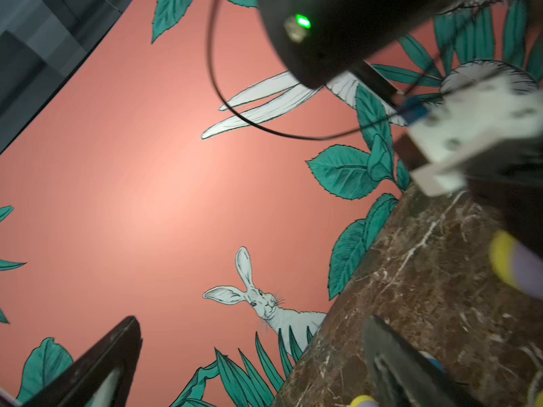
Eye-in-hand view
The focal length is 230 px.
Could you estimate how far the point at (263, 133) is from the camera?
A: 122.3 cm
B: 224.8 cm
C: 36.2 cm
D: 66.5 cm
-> D
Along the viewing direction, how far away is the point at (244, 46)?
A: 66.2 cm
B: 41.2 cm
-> A
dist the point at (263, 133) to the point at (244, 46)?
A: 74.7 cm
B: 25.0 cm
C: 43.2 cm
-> B
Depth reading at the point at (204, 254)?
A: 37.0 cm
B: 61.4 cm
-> B
